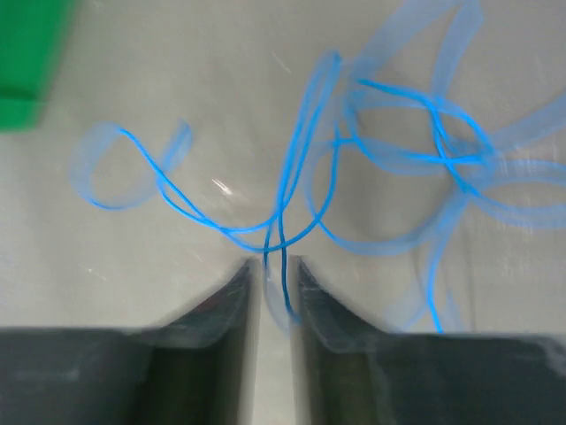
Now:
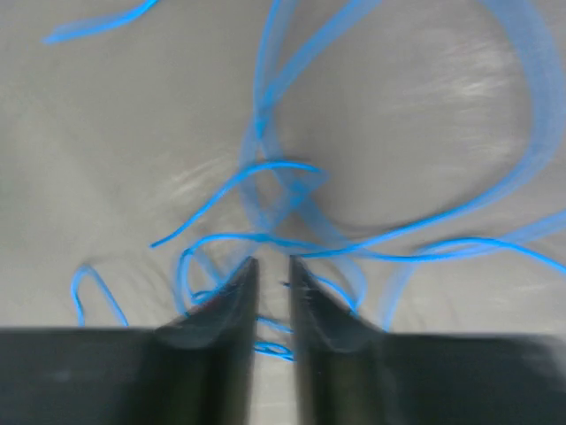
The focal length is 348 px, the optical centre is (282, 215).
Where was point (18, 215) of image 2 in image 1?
[120, 86]
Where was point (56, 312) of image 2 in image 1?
[112, 188]
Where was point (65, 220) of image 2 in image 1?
[157, 95]
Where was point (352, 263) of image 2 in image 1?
[388, 162]
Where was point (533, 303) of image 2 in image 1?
[542, 224]
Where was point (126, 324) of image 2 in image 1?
[170, 207]
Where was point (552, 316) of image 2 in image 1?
[558, 241]
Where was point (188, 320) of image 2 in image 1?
on the gripper
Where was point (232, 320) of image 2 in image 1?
on the gripper
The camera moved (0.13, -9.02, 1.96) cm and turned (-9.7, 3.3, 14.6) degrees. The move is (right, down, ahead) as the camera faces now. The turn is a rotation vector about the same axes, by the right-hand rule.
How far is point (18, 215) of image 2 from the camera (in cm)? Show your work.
Match in image 1: (120, 86)
Lens distortion: small
With the camera's turn undone = (120, 86) rotated by (9.7, -3.3, -14.6) degrees = (44, 63)
Parallax in y = 63 - 215 = -152 px
Pixels from centre = 63 - 215 = -152 px
Depth = (focal length * move down - pixels from centre * move ahead) / parallax = (348 * (-9.02) - (-152) * 1.96) / (-152) = (-3138.96 - (-297.92)) / (-152) = -2841.04 / (-152) = 18.7 cm
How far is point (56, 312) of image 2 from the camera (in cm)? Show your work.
Match in image 1: (112, 188)
Lens distortion: small
With the camera's turn undone = (112, 188) rotated by (9.7, -3.3, -14.6) degrees = (74, 175)
Parallax in y = 175 - 312 = -137 px
Pixels from centre = 175 - 215 = -40 px
Depth = (focal length * move down - pixels from centre * move ahead) / parallax = (348 * (-9.02) - (-40) * 1.96) / (-137) = (-3138.96 - (-78.4)) / (-137) = -3060.56 / (-137) = 22.3 cm
